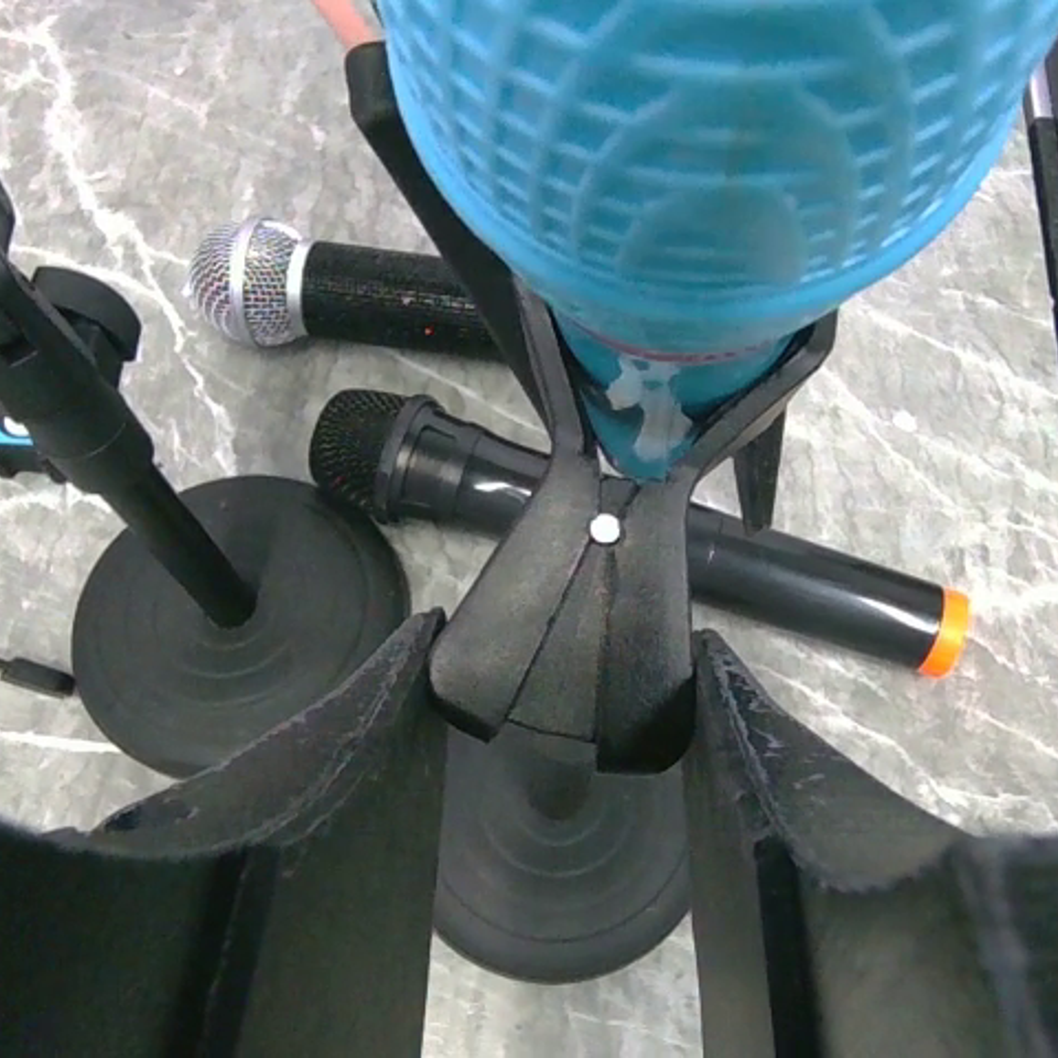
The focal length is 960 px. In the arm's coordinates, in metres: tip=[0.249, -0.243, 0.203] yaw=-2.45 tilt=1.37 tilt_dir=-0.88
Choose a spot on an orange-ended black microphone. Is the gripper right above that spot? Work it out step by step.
Orange-ended black microphone: at (402, 461)
Where the gripper would land: (578, 646)
Offset right in the picture ≈ -0.065 m
Offset up in the picture ≈ 0.122 m
Picture right, in the arm's axes = (cos(yaw), sin(yaw)) = (cos(-2.45), sin(-2.45)) = (-0.770, -0.638)
Picture up, in the arm's axes = (-sin(yaw), cos(yaw)) = (0.638, -0.770)
Move = offset right × picture right + offset up × picture up = -0.065 × (-0.770, -0.638) + 0.122 × (0.638, -0.770) = (0.128, -0.052) m
Goal = tip + move = (0.249, -0.243) + (0.128, -0.052) = (0.377, -0.295) m
Distance to move = √(0.128² + (-0.052)²) = 0.138 m
Lined up (within 0.02 m)? 0.138 ≥ 0.02, so no
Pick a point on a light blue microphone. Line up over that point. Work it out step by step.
Light blue microphone: at (732, 120)
Where the gripper would land: (578, 646)
Offset right in the picture ≈ 0.011 m
Offset up in the picture ≈ 0.002 m
Picture right, in the arm's axes = (cos(yaw), sin(yaw)) = (cos(-2.45), sin(-2.45)) = (-0.770, -0.638)
Picture up, in the arm's axes = (-sin(yaw), cos(yaw)) = (0.638, -0.770)
Move = offset right × picture right + offset up × picture up = 0.011 × (-0.770, -0.638) + 0.002 × (0.638, -0.770) = (-0.007, -0.009) m
Goal = tip + move = (0.249, -0.243) + (-0.007, -0.009) = (0.242, -0.252) m
Distance to move = √((-0.007)² + (-0.009)²) = 0.011 m
Lined up before the move (within 0.02 m)? 0.011 < 0.02, so yes
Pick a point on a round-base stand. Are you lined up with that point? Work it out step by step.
Round-base stand: at (188, 684)
Where the gripper would land: (578, 646)
Offset right in the picture ≈ -0.132 m
Offset up in the picture ≈ 0.049 m, after correcting for the viewing angle (in raw pixels, the point is below the landing spot)
Picture right, in the arm's axes = (cos(yaw), sin(yaw)) = (cos(-2.45), sin(-2.45)) = (-0.770, -0.638)
Picture up, in the arm's axes = (-sin(yaw), cos(yaw)) = (0.638, -0.770)
Move = offset right × picture right + offset up × picture up = -0.132 × (-0.770, -0.638) + 0.049 × (0.638, -0.770) = (0.133, 0.046) m
Goal = tip + move = (0.249, -0.243) + (0.133, 0.046) = (0.382, -0.197) m
Distance to move = √(0.133² + 0.046²) = 0.141 m
Lined up (within 0.02 m)? 0.141 ≥ 0.02, so no
